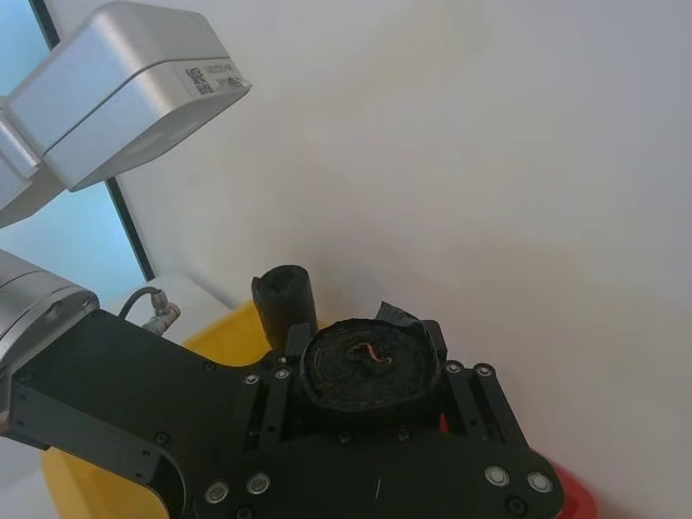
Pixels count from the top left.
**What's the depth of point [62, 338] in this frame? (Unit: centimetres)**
15.6 centimetres

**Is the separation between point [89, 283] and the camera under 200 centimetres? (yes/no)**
Yes

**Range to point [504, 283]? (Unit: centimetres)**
25.8 centimetres

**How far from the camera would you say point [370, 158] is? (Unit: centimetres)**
29.6 centimetres

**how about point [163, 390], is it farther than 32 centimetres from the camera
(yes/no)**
No

